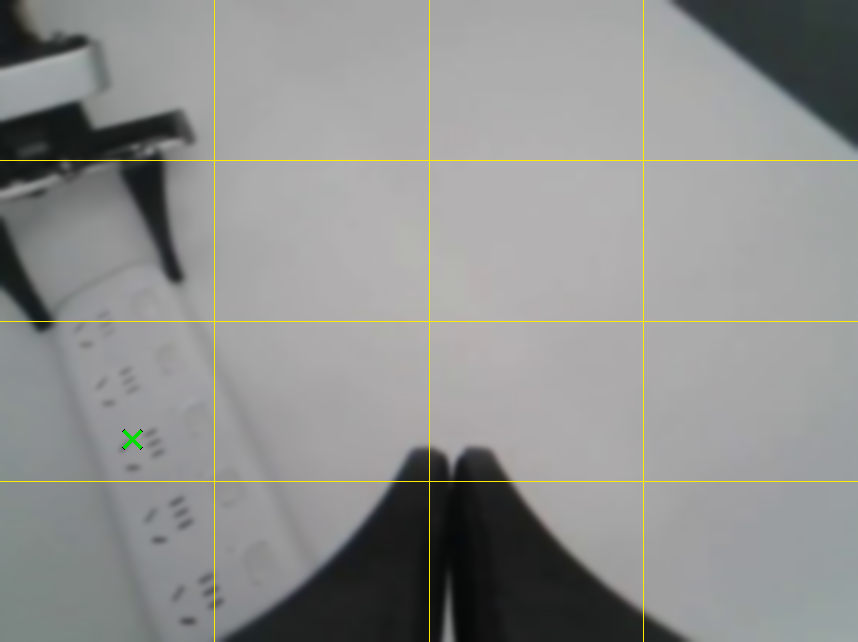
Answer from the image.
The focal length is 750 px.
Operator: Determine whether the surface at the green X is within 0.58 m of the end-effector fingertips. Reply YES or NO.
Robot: YES.
